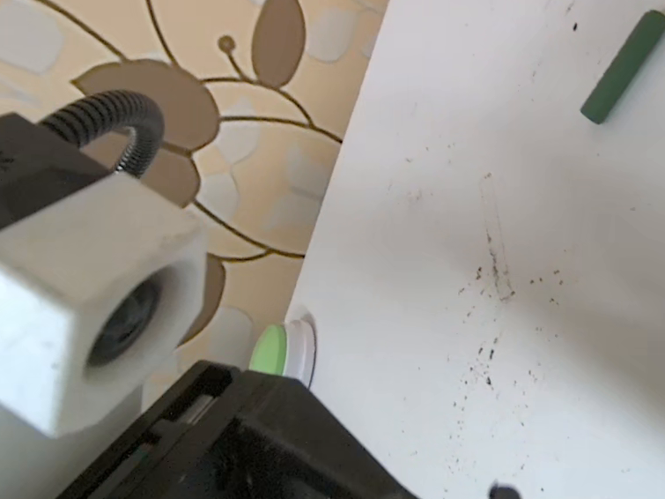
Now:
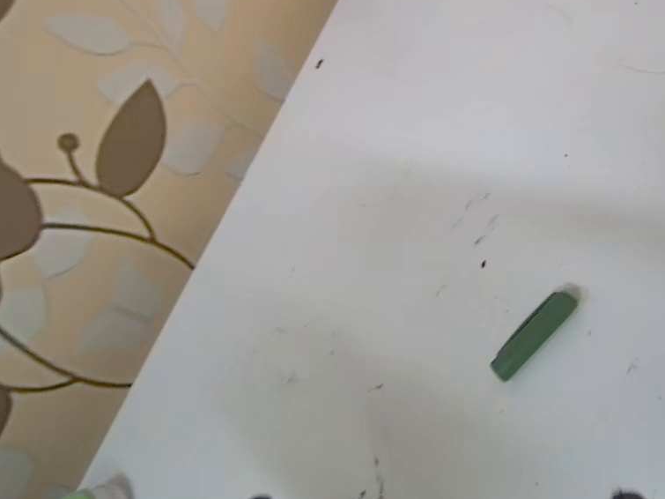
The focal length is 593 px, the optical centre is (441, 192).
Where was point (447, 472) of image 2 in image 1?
[550, 226]
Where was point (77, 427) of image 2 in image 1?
[274, 293]
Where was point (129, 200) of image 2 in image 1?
[285, 90]
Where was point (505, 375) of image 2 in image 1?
[598, 117]
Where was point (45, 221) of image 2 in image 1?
[221, 115]
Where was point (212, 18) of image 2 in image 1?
out of view
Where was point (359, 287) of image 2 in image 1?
[468, 97]
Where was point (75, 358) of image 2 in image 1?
[265, 233]
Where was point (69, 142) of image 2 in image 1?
[227, 43]
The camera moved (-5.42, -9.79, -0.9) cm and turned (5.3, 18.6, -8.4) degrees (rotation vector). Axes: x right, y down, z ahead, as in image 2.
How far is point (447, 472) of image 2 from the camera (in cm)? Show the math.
Match in image 1: (550, 226)
Lens distortion: small, but non-square pixels can throw off triangulation
Depth ≈ 32.9 cm
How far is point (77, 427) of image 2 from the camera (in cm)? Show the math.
Match in image 1: (274, 293)
Lens distortion: small, but non-square pixels can throw off triangulation
Depth ≈ 59.8 cm
